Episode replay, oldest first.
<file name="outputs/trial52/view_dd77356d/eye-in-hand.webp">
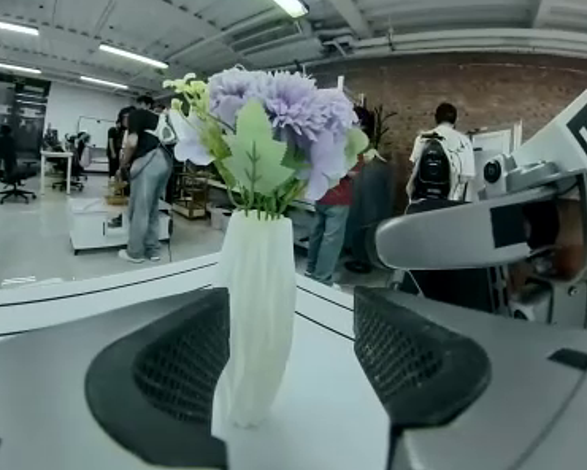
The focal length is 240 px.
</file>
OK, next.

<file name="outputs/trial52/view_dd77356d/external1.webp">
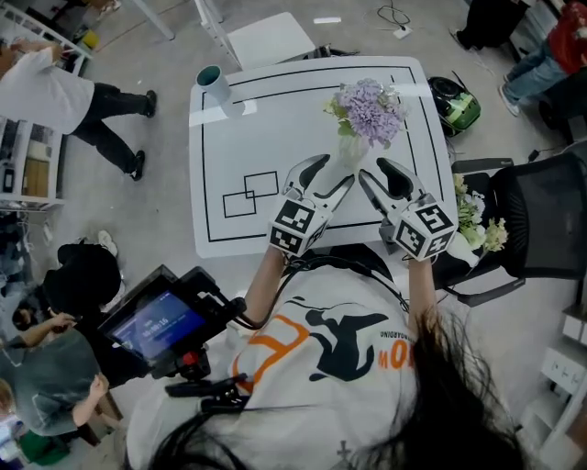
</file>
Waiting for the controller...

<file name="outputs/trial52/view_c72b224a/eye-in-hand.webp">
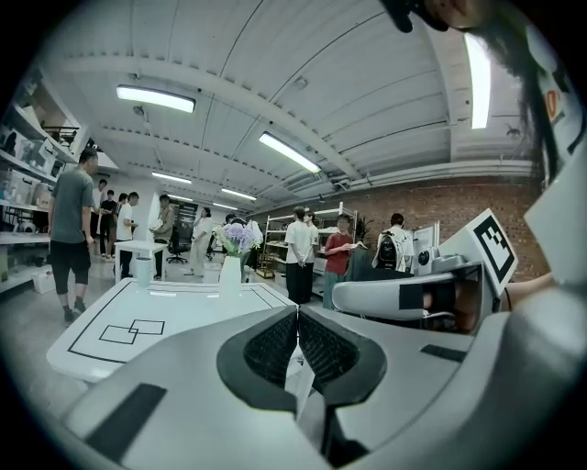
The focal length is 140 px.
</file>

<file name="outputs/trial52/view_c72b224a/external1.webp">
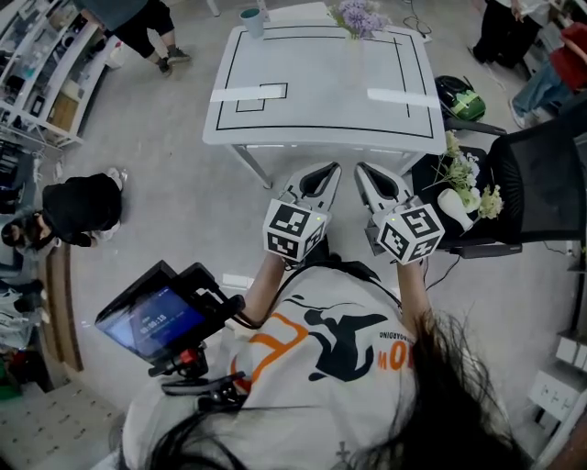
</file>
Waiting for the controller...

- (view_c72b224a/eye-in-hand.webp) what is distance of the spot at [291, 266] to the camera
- The distance between the lens and the spot at [291, 266] is 7.2 feet.
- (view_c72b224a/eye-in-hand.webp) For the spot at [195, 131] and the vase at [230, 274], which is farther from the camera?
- Measured from the camera, the farther of the spot at [195, 131] and the vase at [230, 274] is the spot at [195, 131].
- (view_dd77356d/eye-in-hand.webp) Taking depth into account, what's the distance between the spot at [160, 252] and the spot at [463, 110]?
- Between the spot at [160, 252] and the spot at [463, 110], the distance is 11.3 feet.
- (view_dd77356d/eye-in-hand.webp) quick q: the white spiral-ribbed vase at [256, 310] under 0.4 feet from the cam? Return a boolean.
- false
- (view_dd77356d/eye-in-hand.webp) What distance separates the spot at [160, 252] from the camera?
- The spot at [160, 252] has a depth from the camera of 7.5 feet.
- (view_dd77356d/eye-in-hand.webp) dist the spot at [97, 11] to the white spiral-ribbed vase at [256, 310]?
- As the crow flies, the spot at [97, 11] to the white spiral-ribbed vase at [256, 310] is 14.2 feet.
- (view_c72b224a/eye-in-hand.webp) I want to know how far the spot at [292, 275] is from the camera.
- The distance from the camera to the spot at [292, 275] is 7.1 feet.
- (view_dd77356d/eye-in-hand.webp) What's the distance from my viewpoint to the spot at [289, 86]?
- The depth of the spot at [289, 86] is 0.4 feet.
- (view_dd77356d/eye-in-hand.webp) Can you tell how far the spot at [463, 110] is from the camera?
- Relative to the camera, the spot at [463, 110] sits at a depth of 6.4 feet.
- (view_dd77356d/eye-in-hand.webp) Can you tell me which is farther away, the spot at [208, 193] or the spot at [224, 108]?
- When the spot at [208, 193] and the spot at [224, 108] are compared by camera distance, the farther is the spot at [208, 193].
